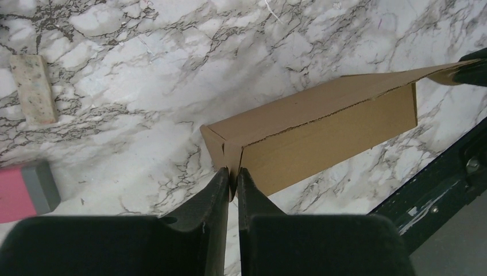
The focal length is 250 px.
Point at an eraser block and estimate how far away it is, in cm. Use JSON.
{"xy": [29, 68], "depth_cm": 19.0}
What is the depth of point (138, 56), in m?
0.223
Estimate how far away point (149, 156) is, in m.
0.244
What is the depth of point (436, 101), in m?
0.361
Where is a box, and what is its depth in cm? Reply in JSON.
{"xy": [286, 139], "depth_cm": 17.9}
